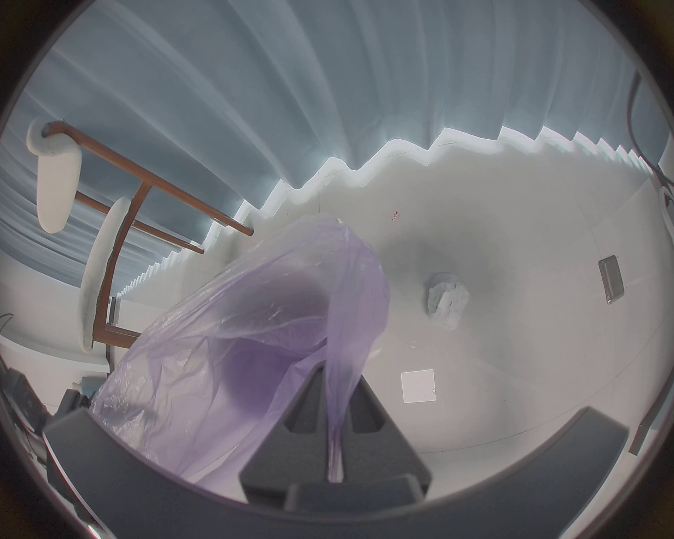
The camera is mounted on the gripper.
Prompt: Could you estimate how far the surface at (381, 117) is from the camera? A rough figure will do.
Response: approximately 41 centimeters

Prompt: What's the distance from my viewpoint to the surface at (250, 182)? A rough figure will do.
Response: approximately 54 centimeters

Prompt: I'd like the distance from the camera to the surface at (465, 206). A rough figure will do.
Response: approximately 38 centimeters

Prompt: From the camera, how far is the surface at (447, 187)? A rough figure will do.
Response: approximately 42 centimeters

